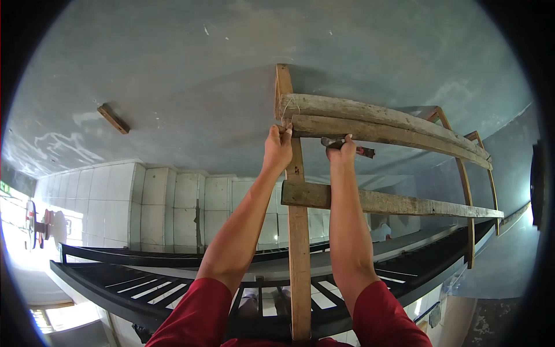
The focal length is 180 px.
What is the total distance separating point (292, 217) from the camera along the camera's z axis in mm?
443

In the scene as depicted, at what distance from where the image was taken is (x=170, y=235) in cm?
154.3

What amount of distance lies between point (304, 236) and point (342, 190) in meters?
0.14

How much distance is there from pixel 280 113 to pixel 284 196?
9.79 inches

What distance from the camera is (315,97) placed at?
1.628ft

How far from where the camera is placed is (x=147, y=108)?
75.5cm

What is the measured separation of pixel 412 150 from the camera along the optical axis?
4.757ft

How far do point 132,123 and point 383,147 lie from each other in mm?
2027

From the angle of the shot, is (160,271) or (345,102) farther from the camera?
(160,271)

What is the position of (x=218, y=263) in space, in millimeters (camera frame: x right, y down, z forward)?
(-97, 142, 289)

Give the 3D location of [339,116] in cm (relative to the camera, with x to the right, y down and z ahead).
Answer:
(20.7, -21.0, 49.6)

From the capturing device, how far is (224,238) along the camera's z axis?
1.033 feet

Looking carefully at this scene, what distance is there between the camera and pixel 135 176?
1.37m

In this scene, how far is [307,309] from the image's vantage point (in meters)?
0.36

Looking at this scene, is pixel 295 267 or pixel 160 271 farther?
pixel 160 271

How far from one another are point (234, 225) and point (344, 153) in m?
0.31

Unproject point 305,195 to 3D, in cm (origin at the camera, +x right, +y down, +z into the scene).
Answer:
(7.7, 2.6, 41.9)

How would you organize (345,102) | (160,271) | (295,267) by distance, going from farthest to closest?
1. (160,271)
2. (345,102)
3. (295,267)

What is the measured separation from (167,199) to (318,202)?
164.8 centimetres

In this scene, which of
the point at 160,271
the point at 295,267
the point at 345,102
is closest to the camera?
the point at 295,267

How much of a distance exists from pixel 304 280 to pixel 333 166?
290mm

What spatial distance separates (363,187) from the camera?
273.6cm

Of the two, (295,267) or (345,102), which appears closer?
(295,267)
